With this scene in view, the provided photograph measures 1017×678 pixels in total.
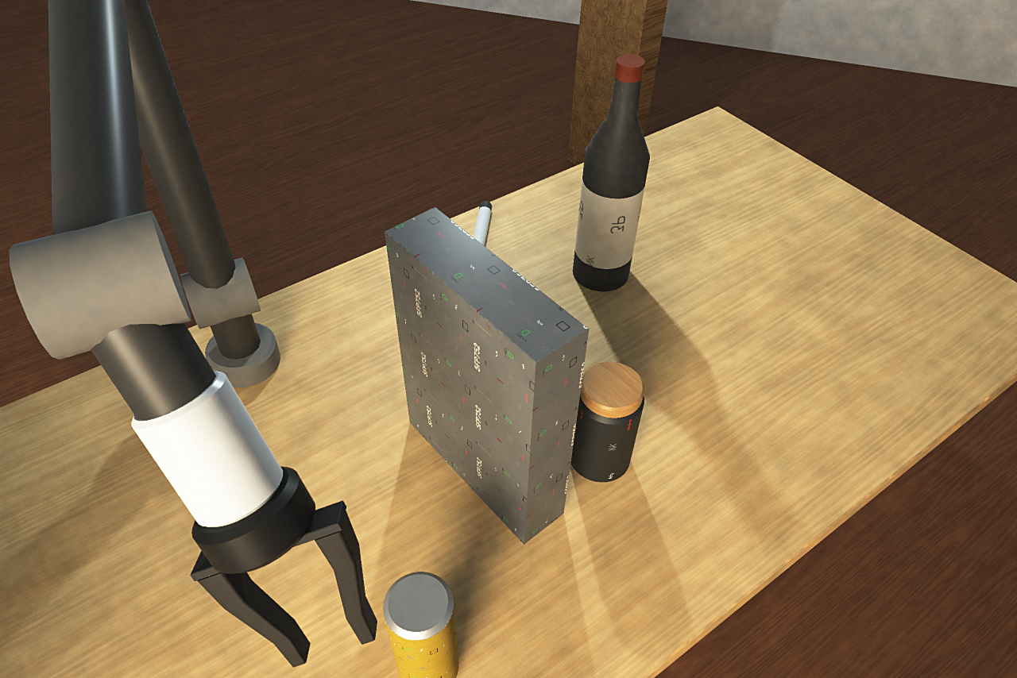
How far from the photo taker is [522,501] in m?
0.694

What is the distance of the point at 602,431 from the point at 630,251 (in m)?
0.318

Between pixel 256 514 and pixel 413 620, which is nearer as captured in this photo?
pixel 256 514

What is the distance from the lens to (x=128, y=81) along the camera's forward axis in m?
0.470

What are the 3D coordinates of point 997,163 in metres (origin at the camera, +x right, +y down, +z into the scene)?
(1.501, -0.540, 2.320)

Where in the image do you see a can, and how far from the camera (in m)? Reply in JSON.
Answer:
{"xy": [422, 626], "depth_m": 0.555}

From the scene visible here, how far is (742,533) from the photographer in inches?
29.89

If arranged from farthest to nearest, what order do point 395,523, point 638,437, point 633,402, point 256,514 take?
point 638,437 > point 395,523 > point 633,402 > point 256,514

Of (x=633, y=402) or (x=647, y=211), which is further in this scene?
(x=647, y=211)

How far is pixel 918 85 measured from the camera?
2640mm

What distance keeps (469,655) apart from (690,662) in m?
0.748

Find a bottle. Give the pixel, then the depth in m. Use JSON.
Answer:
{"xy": [612, 186], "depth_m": 0.874}

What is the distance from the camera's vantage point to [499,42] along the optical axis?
2.808 m

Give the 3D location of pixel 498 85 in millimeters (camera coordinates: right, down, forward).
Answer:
(-34, -871, 2593)

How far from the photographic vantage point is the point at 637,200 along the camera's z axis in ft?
2.958

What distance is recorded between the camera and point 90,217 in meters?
0.386

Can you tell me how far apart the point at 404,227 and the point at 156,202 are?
1.748 meters

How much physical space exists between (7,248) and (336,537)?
1978 mm

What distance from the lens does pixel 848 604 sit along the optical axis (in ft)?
4.449
